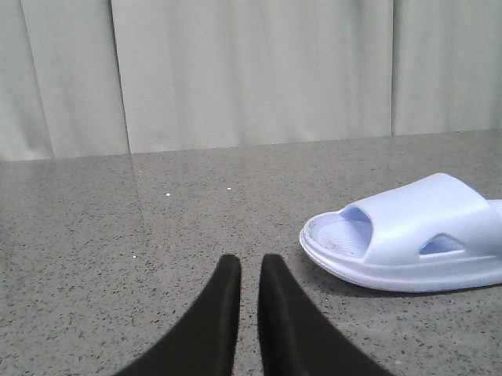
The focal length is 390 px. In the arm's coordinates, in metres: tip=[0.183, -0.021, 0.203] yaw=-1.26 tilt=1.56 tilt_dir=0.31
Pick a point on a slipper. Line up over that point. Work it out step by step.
Slipper: pixel (408, 235)
Going straight down, the gripper lands: below the image
Offset right in the image ≈ 0.104 m
Offset up in the image ≈ 0.130 m
Image right, in the arm's axes = (cos(yaw), sin(yaw)) = (cos(-1.26), sin(-1.26)) = (0.306, -0.952)
Image up, in the arm's axes = (-sin(yaw), cos(yaw)) = (0.952, 0.306)
Move = offset right · image right + offset up · image up = 0.104 · (0.306, -0.952) + 0.130 · (0.952, 0.306) = (0.156, -0.059) m
Goal = tip + move = (0.183, -0.021) + (0.156, -0.059) = (0.339, -0.080) m
Length of the move = √(0.156² + (-0.059)²) = 0.167 m
Lined up to begin with (within 0.02 m)? 0.167 ≥ 0.02, so no
